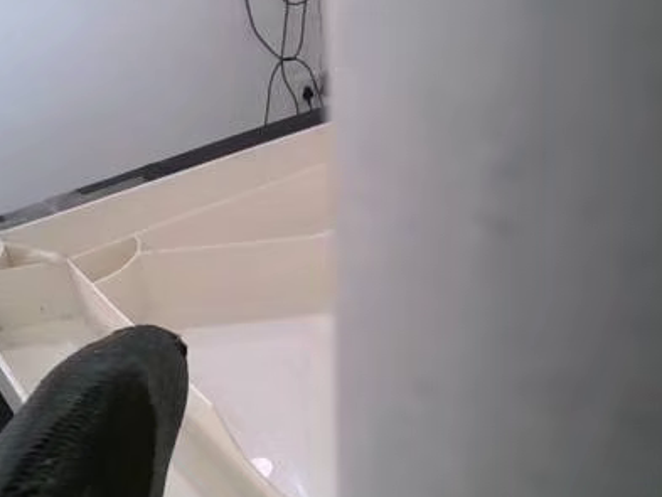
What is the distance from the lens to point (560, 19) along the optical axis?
0.078 metres

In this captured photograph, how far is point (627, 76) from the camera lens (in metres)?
0.075

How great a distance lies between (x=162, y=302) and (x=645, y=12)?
291 millimetres

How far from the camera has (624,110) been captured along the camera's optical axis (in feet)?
0.248

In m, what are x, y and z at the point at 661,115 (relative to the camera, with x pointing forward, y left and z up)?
(0.074, -0.035, 0.014)

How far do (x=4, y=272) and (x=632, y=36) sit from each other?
1.011 feet

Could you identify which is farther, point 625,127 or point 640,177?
point 625,127

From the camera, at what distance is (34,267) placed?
1.059 feet

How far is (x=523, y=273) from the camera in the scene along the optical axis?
60 mm

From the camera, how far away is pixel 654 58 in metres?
0.074

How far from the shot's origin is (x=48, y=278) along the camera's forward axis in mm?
321

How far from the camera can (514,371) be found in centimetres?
6.2

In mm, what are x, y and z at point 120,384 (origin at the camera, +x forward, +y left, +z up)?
(80, 25, -16)

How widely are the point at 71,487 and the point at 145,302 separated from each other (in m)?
0.278

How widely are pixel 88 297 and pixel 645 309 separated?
294 millimetres

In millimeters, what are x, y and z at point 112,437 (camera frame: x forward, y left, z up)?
(73, 23, -20)

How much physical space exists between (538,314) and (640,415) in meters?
0.012

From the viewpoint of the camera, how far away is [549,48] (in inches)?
3.12

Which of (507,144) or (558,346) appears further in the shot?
(507,144)

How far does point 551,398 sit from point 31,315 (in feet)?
0.993

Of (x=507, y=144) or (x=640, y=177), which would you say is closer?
(x=640, y=177)
